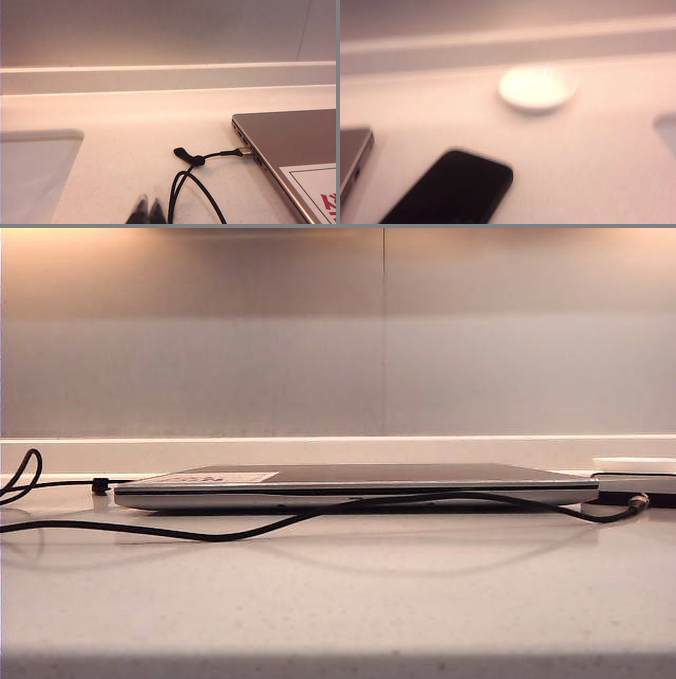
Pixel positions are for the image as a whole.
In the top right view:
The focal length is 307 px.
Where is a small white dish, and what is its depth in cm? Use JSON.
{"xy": [536, 86], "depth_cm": 44.0}
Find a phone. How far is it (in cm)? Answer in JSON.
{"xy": [447, 196], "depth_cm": 27.9}
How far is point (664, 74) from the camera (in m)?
0.461
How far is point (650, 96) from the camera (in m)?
0.414
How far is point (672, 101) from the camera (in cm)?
40.2
